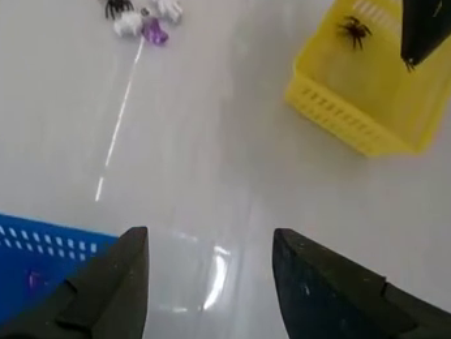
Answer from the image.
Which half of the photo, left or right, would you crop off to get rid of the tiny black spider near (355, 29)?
right

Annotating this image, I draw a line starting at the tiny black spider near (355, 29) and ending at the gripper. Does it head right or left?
left

